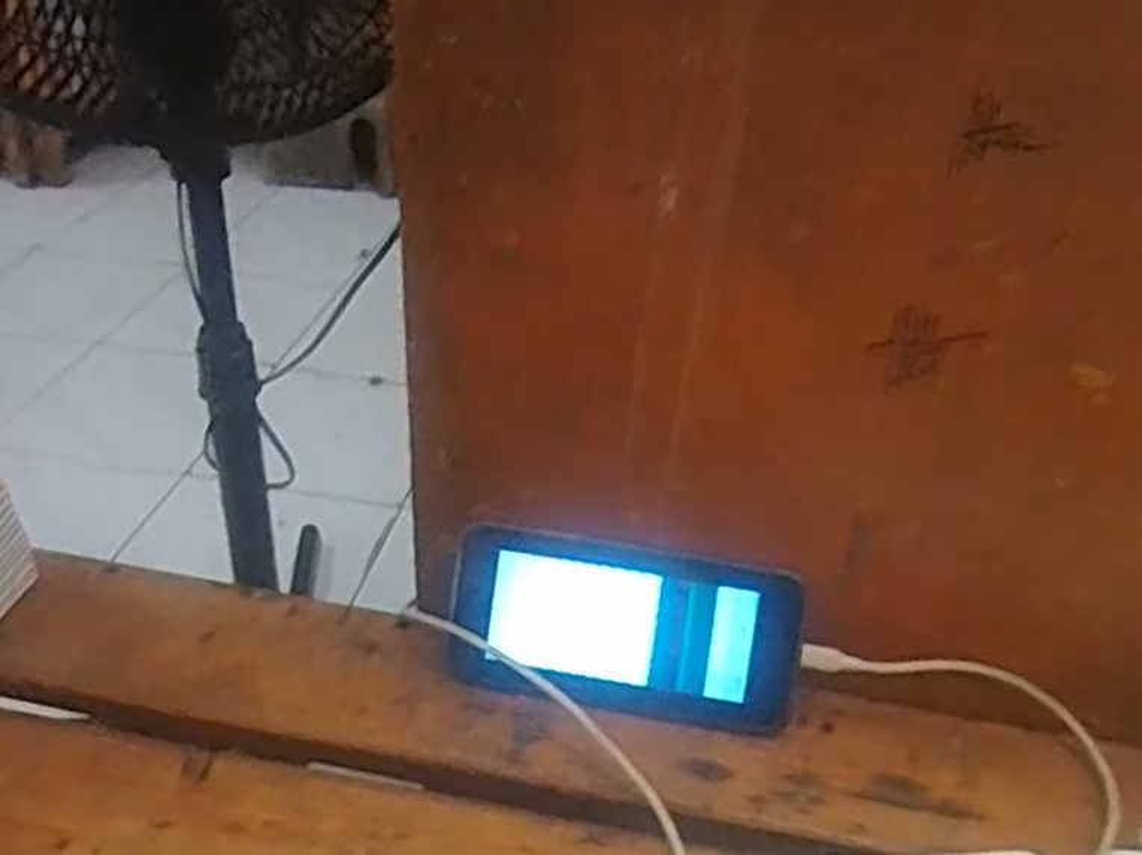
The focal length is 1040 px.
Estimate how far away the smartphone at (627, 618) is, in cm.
50.5
